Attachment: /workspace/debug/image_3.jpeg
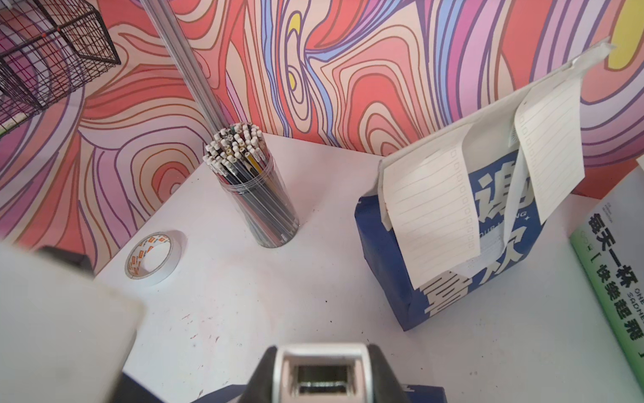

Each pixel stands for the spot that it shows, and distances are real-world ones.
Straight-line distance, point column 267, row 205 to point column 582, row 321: 42.4 centimetres.
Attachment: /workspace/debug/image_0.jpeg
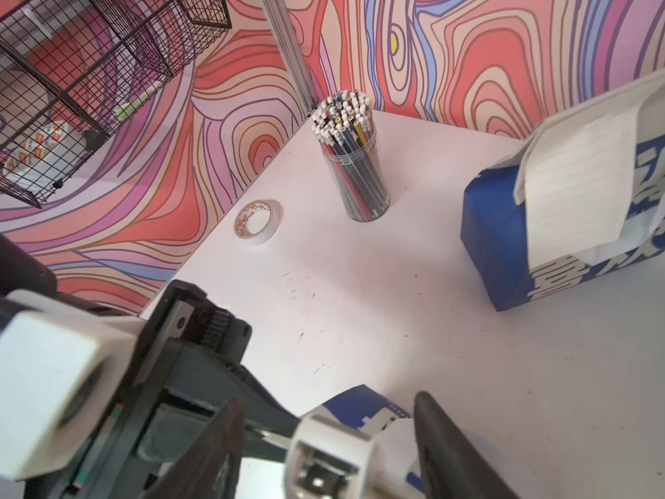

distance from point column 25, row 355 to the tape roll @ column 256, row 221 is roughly 53.3 centimetres
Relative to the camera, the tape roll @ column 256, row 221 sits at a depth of 59.0 centimetres.
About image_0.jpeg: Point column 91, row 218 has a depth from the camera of 51.0 centimetres.
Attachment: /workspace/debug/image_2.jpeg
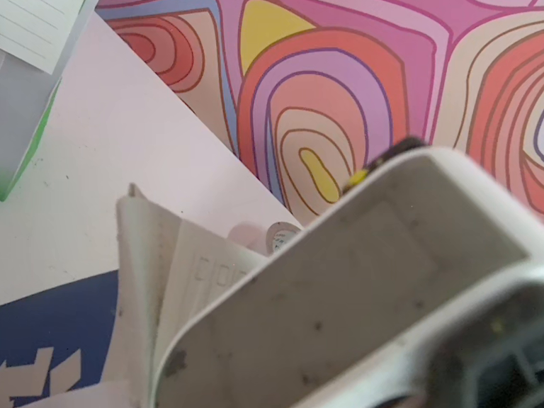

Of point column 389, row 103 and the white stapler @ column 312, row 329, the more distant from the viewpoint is point column 389, row 103.
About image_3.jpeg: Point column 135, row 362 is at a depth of 42.3 centimetres.
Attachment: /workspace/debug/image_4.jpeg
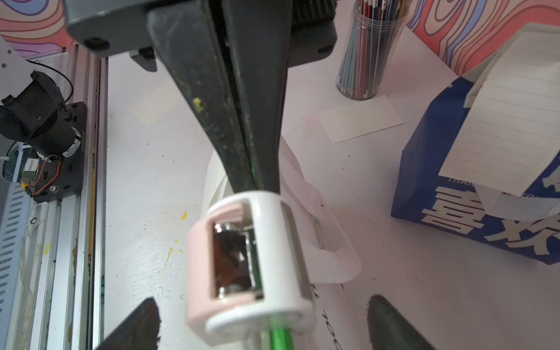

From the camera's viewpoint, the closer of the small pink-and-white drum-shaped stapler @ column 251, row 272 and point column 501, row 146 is the small pink-and-white drum-shaped stapler @ column 251, row 272.
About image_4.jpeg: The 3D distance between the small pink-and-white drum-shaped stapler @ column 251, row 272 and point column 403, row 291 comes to 34.5 centimetres.
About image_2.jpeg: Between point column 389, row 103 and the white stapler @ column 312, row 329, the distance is 61.9 centimetres.
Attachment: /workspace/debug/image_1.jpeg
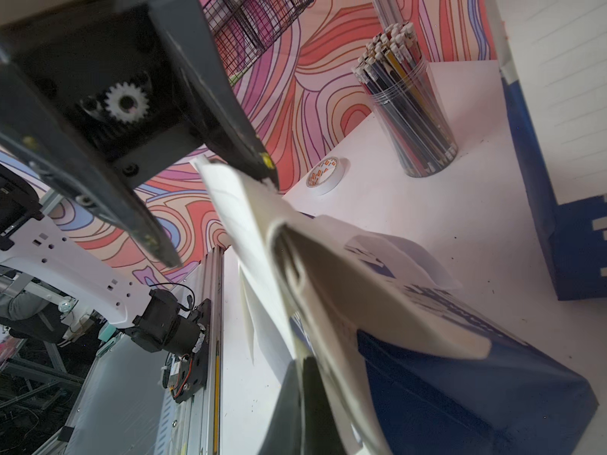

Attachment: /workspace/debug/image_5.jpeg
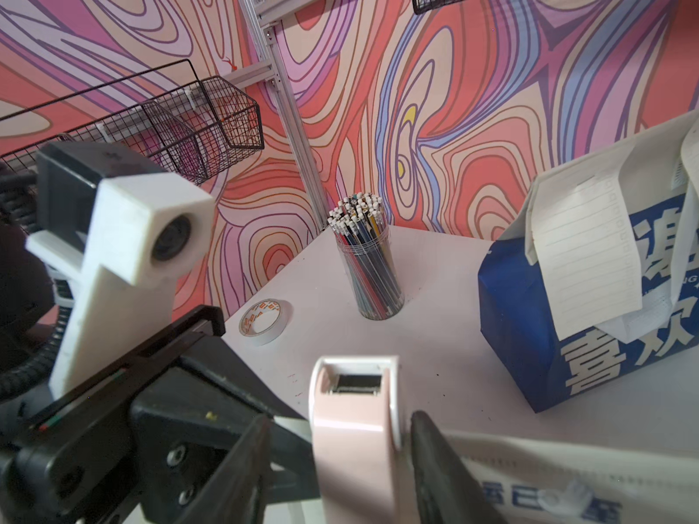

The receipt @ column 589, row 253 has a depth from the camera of 23.9 centimetres.
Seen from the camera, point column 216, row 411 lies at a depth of 11.6 centimetres.
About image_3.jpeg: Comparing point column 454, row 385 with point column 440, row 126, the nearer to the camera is point column 454, row 385.
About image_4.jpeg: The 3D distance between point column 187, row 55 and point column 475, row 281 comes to 43.8 centimetres.
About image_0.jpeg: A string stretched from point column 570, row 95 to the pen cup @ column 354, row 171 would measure 34.2 centimetres.
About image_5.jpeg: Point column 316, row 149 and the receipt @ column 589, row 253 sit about 63.9 centimetres from each other.
